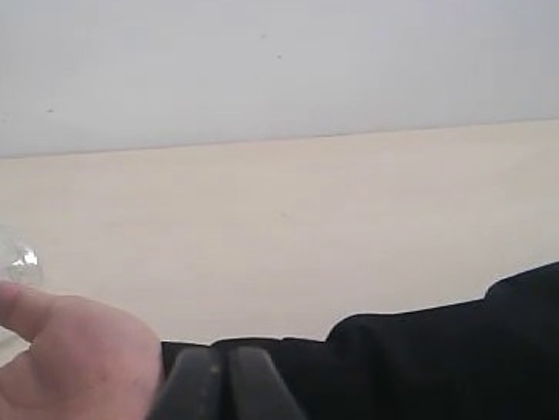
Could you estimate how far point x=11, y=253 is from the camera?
Its depth is about 47.1 cm.

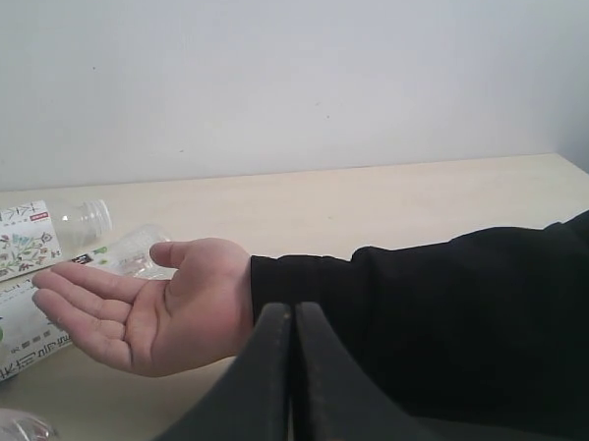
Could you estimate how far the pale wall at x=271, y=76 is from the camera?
Its depth is about 55.4 cm.

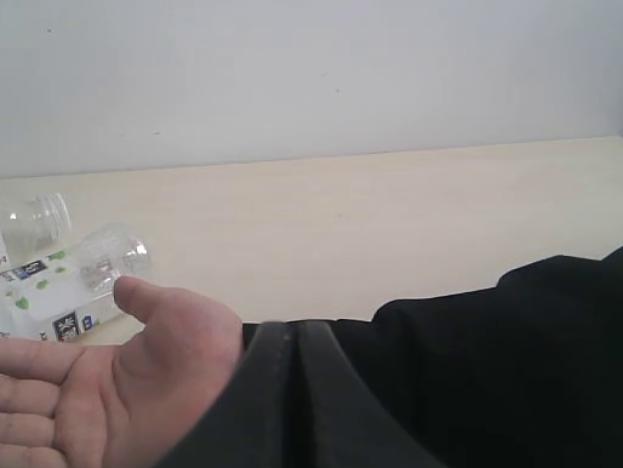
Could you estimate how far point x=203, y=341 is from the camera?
Its depth is about 23.8 cm.

